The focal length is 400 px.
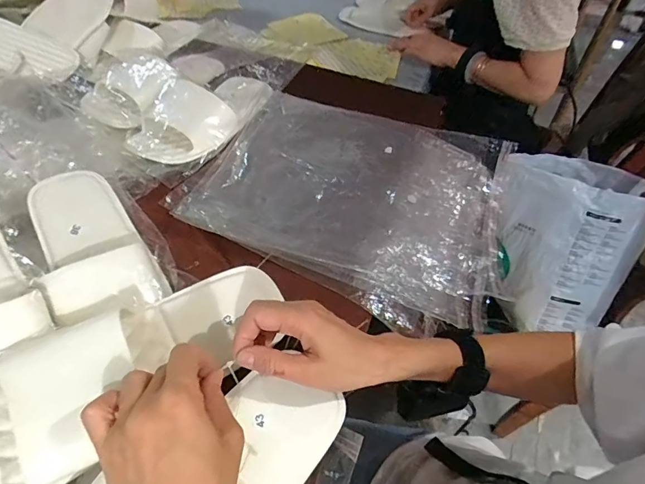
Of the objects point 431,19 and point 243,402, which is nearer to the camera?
point 243,402

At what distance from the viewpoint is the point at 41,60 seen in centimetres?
61.1

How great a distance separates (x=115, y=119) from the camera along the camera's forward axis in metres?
0.572

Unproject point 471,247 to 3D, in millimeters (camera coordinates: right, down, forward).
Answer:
(192, 7, 507)

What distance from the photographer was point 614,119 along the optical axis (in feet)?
3.329

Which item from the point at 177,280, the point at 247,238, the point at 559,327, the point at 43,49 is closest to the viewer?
the point at 177,280

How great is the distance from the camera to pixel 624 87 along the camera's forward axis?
938 millimetres

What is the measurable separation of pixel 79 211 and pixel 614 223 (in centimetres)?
76.6

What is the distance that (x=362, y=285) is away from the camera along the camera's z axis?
440 millimetres

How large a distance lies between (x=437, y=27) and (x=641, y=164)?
663 millimetres

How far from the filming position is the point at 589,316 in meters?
0.713

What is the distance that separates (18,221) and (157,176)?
0.151 metres

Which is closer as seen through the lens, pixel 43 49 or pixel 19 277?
pixel 19 277

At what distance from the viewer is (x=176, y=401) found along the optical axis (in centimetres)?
24.0

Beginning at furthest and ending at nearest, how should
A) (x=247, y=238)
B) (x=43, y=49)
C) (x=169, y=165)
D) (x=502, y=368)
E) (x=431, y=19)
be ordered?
(x=431, y=19), (x=43, y=49), (x=169, y=165), (x=247, y=238), (x=502, y=368)

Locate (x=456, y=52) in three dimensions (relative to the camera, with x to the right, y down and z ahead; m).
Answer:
(0.293, -0.413, 0.858)

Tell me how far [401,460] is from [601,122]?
1.021 metres

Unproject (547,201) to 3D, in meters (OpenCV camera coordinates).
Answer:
(0.389, -0.070, 0.677)

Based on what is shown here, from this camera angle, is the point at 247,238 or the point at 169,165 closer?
the point at 247,238

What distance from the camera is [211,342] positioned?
366 millimetres

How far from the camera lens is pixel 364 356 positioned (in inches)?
12.53

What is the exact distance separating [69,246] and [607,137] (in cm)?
125.5

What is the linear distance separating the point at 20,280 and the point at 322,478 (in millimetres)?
316
